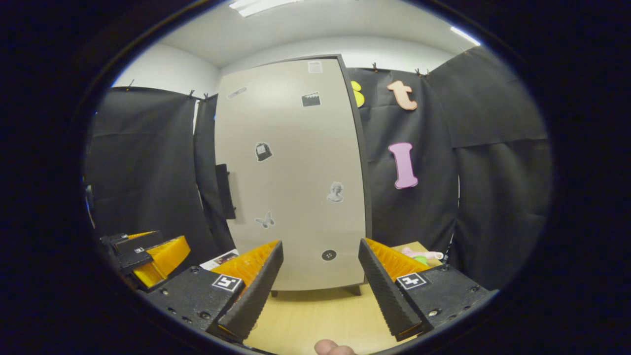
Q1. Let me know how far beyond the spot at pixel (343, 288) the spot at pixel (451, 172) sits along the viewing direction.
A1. 8.5 inches farther.

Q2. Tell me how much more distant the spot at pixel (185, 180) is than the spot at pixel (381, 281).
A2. I'd say 24.6 inches.

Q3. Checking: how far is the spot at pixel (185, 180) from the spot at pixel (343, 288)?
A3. About 41.4 inches, straight-line.

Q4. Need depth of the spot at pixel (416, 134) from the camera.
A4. Depth: 28.9 inches.

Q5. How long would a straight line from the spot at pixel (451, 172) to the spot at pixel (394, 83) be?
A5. About 29.5 inches apart.

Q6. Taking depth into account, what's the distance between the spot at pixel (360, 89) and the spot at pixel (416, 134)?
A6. Approximately 18.0 inches.

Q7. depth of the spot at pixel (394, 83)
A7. Roughly 29.8 inches from the viewpoint.

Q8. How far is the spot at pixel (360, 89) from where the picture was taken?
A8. I'd say 31.5 inches.

